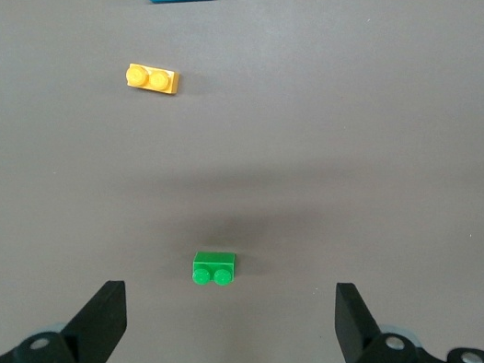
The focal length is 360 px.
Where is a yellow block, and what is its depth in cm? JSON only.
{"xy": [144, 77], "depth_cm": 48.1}
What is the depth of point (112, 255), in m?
0.58
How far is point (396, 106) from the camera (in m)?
0.55
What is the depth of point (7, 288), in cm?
59.1
